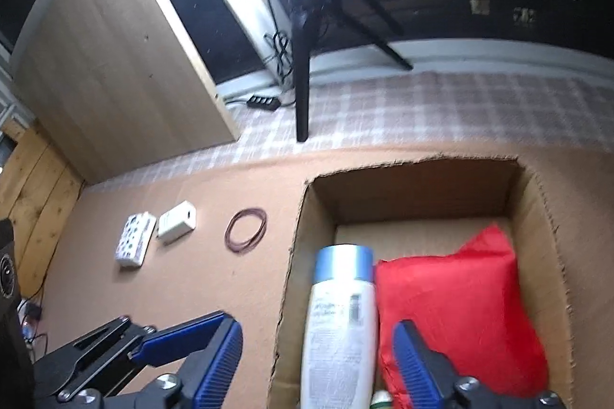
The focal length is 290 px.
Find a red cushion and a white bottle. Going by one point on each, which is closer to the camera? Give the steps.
Red cushion: pixel (458, 313), depth: about 15.0 cm
White bottle: pixel (339, 337), depth: about 17.6 cm
Comparison: 15.0 < 17.6
Closer to the camera: red cushion
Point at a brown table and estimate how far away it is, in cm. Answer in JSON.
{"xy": [201, 299], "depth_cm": 29.2}
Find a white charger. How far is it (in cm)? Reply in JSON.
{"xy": [178, 221], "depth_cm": 33.1}
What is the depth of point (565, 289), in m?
0.119
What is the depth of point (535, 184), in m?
0.150
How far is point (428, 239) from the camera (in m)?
0.224
